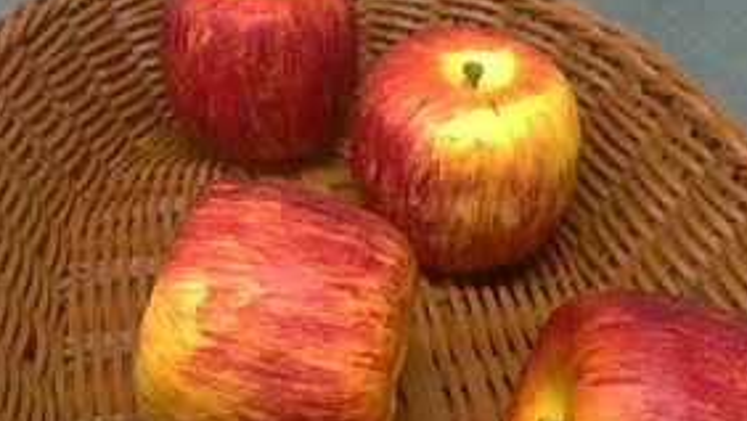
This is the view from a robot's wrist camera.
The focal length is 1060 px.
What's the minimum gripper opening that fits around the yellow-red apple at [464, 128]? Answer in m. 0.066
